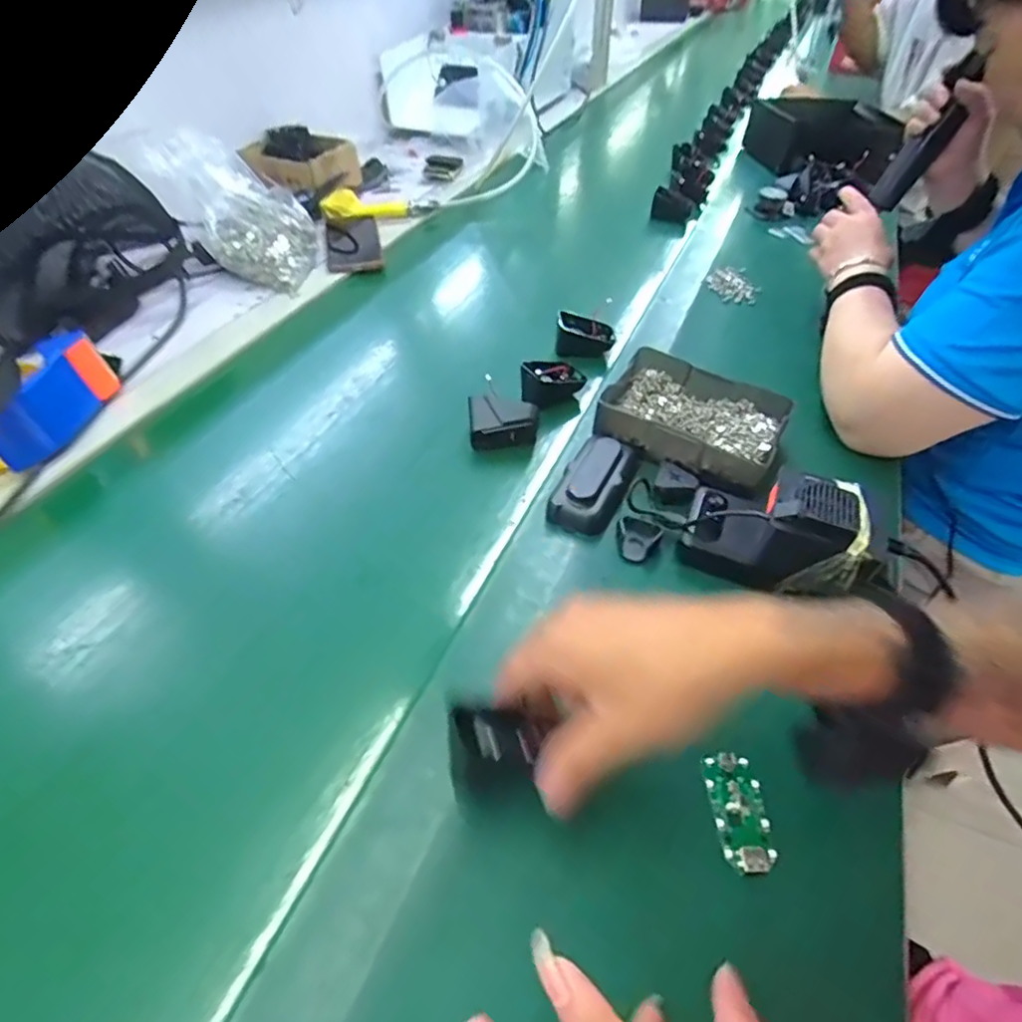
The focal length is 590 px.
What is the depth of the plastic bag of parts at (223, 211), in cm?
78.1
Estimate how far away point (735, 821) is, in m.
0.346
